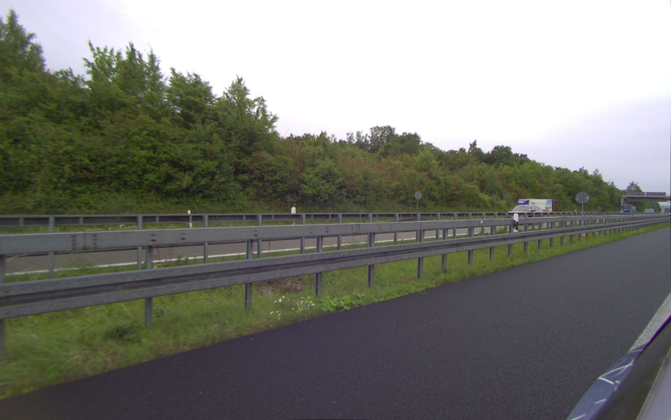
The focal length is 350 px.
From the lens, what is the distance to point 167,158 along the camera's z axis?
20.0 metres

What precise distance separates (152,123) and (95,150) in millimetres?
3277

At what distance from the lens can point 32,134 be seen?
665 inches

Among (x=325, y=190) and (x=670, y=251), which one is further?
(x=325, y=190)

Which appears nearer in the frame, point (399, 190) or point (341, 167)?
point (341, 167)

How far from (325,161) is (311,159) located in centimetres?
209

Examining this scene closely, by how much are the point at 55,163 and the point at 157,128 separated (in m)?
5.05

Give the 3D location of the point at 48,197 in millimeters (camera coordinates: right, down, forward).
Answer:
(-13442, -392, 16494)

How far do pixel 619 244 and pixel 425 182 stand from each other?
23.1 metres

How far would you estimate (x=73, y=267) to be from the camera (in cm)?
613

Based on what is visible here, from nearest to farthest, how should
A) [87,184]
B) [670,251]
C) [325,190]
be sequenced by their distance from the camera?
[670,251] → [87,184] → [325,190]

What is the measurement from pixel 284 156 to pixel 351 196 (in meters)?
7.50

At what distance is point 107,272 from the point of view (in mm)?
6558

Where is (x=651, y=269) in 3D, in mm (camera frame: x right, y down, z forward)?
(7860, 1500, 8514)

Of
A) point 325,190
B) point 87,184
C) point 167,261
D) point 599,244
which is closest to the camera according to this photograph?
point 167,261

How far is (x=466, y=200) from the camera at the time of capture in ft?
141

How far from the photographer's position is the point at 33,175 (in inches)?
639

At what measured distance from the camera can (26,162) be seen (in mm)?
16071

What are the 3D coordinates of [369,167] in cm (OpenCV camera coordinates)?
(413, -396, 3723)

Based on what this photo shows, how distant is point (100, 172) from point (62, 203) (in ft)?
7.40

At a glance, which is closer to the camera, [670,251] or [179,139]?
[670,251]

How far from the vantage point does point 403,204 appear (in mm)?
34491

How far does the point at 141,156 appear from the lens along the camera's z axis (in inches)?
756
